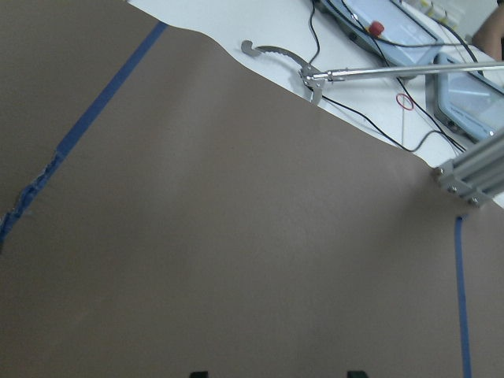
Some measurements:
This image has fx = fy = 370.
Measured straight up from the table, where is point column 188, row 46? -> It's 0.0 cm up.
